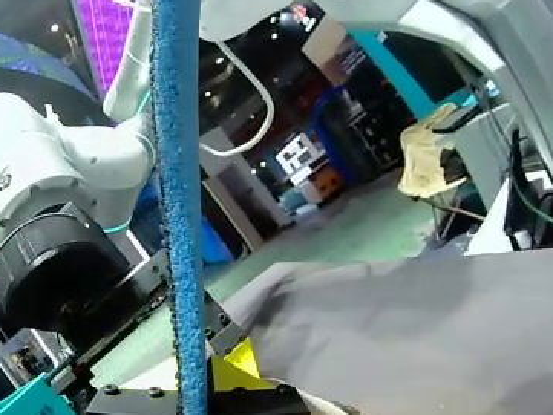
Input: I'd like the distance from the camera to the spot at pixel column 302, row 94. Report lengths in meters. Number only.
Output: 5.55
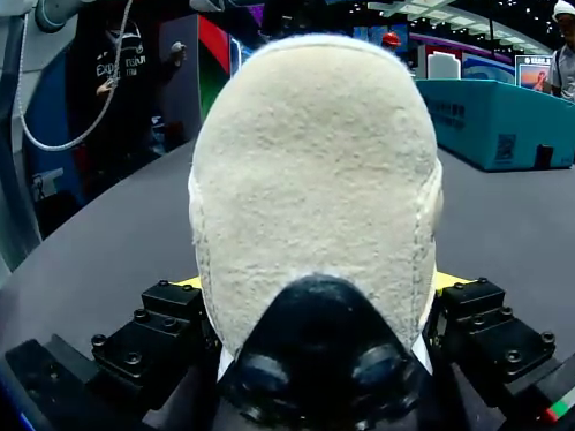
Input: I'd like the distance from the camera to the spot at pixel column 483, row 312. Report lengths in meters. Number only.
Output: 0.06
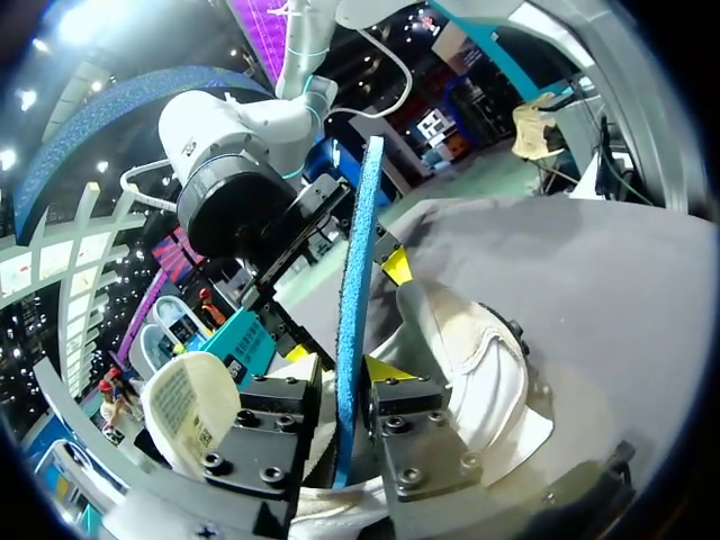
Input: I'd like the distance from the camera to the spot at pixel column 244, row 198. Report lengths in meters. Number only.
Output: 0.13
